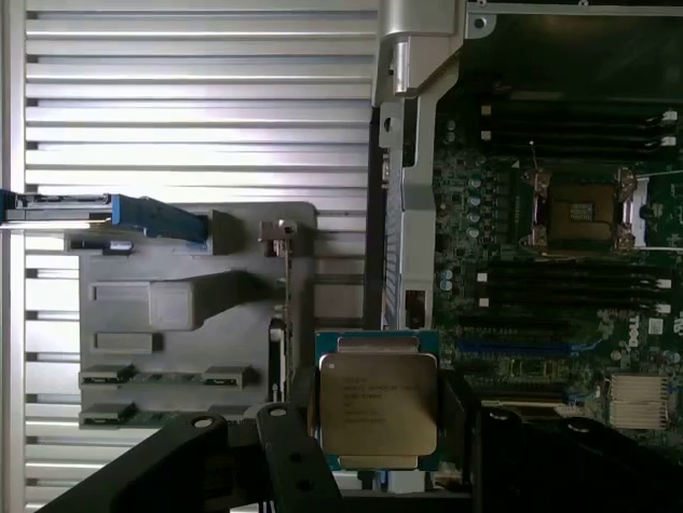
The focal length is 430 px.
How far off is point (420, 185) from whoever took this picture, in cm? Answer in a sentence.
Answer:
From the lens, point (420, 185) is about 23 centimetres away.
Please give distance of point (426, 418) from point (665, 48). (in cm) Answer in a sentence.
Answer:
The distance of point (426, 418) from point (665, 48) is about 27 centimetres.
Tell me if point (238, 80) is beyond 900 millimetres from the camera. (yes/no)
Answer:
no
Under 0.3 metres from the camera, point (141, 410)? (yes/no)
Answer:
no
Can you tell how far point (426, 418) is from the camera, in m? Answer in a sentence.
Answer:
From the viewpoint of this photo, point (426, 418) is 0.13 metres away.
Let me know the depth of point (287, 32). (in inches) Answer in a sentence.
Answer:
Looking through the camera, point (287, 32) is about 15 inches away.
